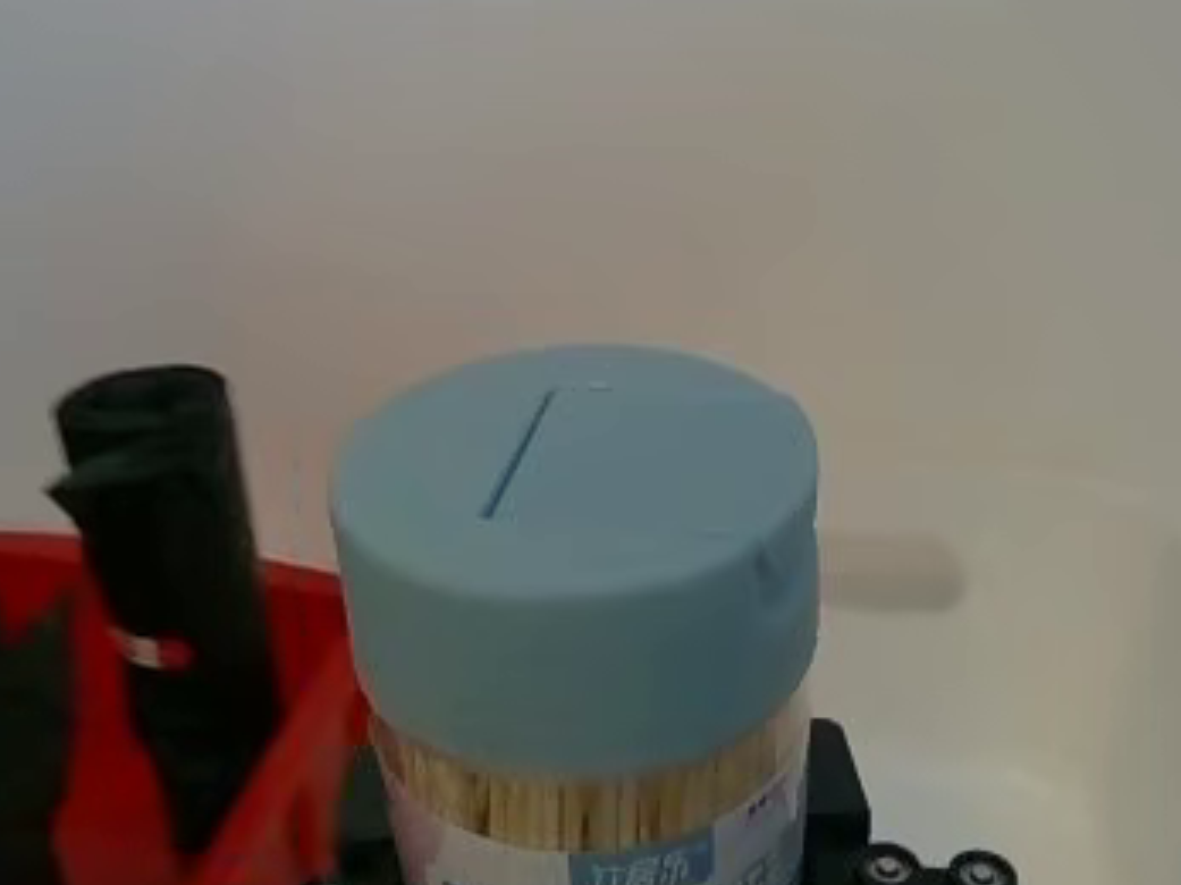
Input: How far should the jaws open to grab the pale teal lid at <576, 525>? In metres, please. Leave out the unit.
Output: 0.041
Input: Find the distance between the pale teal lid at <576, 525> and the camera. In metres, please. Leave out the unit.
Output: 0.113
